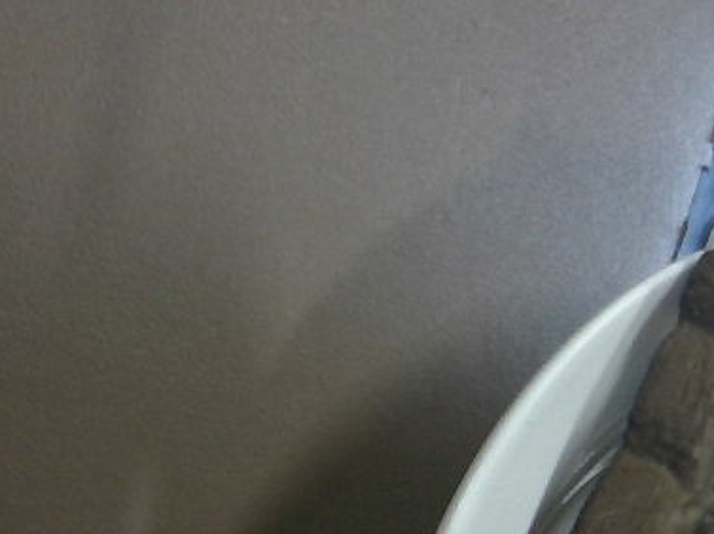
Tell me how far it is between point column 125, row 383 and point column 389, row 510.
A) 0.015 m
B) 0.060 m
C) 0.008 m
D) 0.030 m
B) 0.060 m
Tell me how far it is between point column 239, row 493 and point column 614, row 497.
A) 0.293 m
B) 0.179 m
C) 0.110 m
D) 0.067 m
D) 0.067 m
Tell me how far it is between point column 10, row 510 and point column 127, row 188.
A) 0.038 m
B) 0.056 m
B) 0.056 m
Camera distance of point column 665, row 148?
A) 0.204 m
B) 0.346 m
A) 0.204 m
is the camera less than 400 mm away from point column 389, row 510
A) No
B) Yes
B) Yes
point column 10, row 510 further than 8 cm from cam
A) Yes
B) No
A) Yes
